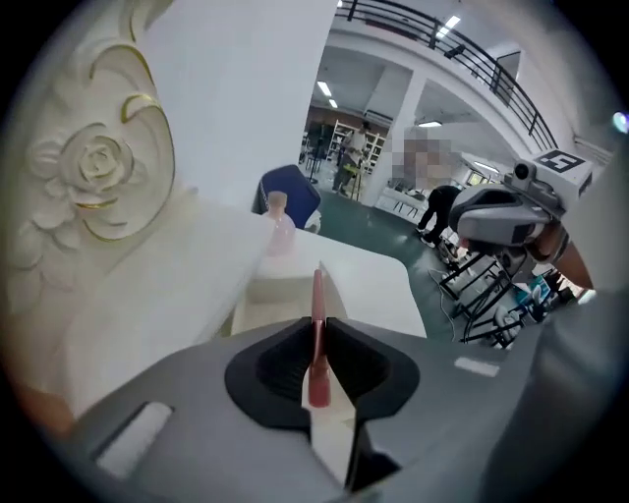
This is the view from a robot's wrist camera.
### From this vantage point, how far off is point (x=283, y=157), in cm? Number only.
49.6

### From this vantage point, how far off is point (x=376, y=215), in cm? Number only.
236.8

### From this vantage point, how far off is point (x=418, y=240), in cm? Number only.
212.8

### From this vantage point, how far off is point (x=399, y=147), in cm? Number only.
167.3

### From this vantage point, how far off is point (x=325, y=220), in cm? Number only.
186.0

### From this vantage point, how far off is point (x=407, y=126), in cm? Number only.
144.4

